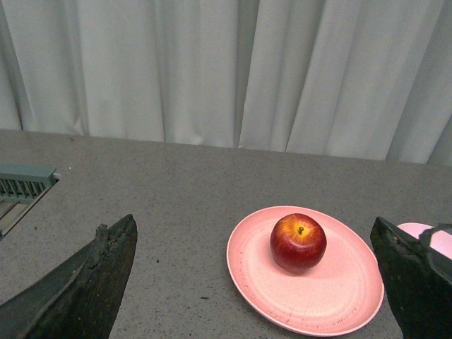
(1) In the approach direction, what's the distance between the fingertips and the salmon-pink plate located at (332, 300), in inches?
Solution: 7 inches
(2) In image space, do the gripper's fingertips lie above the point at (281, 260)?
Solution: yes
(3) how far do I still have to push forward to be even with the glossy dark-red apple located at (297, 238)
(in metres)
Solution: 0.21 metres
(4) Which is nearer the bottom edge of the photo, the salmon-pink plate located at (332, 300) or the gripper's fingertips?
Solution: the salmon-pink plate located at (332, 300)
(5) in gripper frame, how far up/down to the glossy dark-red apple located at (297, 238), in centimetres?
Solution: down by 20 centimetres
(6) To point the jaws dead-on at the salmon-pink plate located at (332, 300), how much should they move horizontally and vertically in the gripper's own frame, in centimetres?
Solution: right by 14 centimetres and down by 27 centimetres
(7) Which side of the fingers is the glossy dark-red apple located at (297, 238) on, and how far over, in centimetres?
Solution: right by 9 centimetres
